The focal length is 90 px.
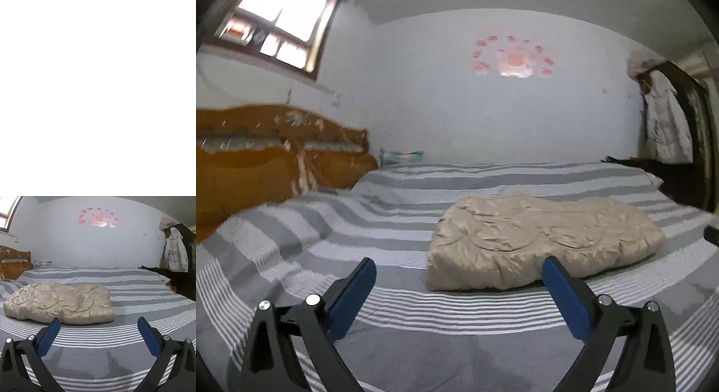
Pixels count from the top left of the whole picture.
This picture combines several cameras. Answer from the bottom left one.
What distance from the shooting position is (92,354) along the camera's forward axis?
0.175 metres

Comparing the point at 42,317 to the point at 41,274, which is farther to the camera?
the point at 41,274

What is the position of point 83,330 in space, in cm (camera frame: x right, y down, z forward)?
(-4.4, 10.8, 25.8)

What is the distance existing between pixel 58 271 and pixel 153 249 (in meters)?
1.927

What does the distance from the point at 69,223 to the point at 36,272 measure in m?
1.183

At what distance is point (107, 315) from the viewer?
28.4 cm

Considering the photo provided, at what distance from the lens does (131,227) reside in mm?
1467

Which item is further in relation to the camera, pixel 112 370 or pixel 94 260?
pixel 94 260

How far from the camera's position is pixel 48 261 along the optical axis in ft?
5.380

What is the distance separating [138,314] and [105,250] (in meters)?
1.550

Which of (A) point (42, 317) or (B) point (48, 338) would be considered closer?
(B) point (48, 338)

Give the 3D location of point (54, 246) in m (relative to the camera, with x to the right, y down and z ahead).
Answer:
(-0.873, -0.956, 1.562)

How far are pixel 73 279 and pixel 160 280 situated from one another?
1154 millimetres

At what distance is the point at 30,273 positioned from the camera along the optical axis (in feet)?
3.533

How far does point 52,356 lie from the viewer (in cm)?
15.2

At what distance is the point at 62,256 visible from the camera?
164.0cm

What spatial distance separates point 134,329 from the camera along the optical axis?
26.3 centimetres
